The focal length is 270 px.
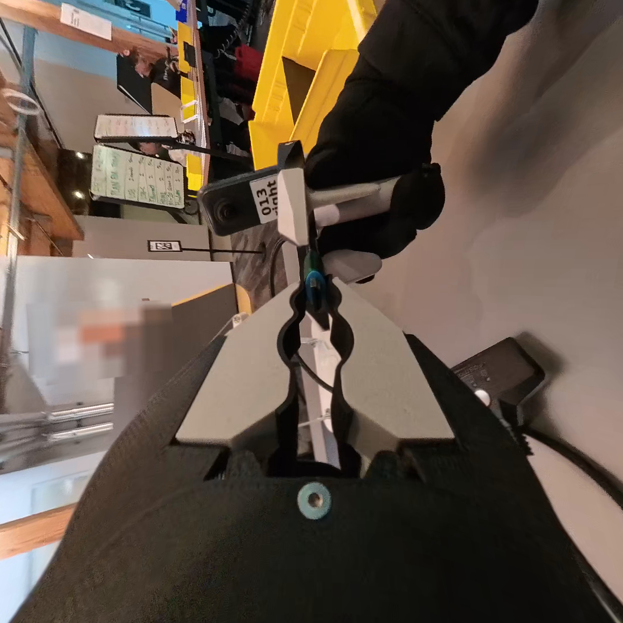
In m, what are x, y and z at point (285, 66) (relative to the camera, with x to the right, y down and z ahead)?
(-0.043, -0.409, 0.458)

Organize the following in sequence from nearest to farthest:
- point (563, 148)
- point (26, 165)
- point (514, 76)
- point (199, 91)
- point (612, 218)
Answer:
1. point (612, 218)
2. point (563, 148)
3. point (514, 76)
4. point (199, 91)
5. point (26, 165)

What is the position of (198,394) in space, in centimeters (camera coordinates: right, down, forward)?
(-3.0, 2.2, 7.4)

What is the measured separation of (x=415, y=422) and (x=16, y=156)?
6.10 metres

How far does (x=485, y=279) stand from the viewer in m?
0.25

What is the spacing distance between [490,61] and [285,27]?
397 millimetres

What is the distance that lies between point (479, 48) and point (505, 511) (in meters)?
0.26

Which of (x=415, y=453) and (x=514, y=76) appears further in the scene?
(x=514, y=76)

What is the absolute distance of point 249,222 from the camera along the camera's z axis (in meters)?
0.26

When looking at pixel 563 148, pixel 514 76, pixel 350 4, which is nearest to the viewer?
pixel 563 148

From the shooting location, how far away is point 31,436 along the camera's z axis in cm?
304.2

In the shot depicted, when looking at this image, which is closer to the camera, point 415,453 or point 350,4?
point 415,453

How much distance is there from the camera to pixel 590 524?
19.2cm

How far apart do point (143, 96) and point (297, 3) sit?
2296 millimetres

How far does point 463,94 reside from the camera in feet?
0.85

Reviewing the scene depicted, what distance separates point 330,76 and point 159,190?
1100mm

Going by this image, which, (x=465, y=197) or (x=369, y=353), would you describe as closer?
(x=369, y=353)

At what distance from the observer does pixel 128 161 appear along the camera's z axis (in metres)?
1.14

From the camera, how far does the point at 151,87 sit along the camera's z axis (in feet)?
6.93

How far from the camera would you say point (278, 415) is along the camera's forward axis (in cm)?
6.9

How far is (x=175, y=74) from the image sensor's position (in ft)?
8.68

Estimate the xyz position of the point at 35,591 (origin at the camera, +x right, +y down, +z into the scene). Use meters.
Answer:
(-0.043, 0.044, 0.044)

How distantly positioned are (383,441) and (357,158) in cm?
19.7
